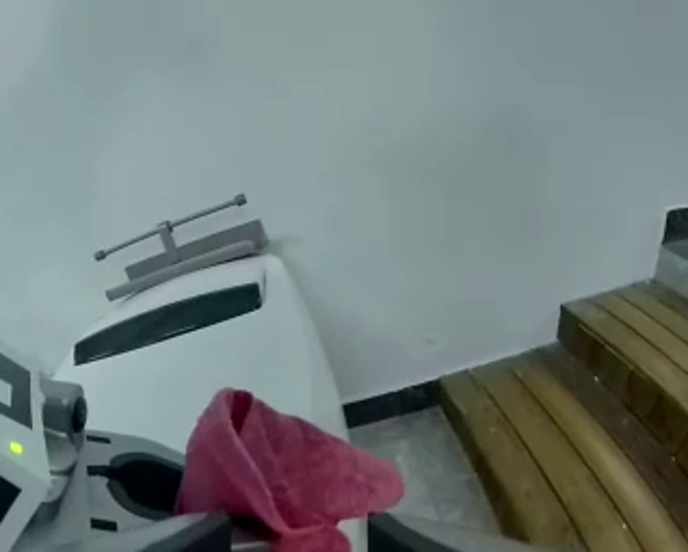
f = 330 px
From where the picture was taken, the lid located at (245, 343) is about 34.2 cm away.
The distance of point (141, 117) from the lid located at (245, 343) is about 46.8 cm.
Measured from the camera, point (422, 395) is 81.3 cm away.
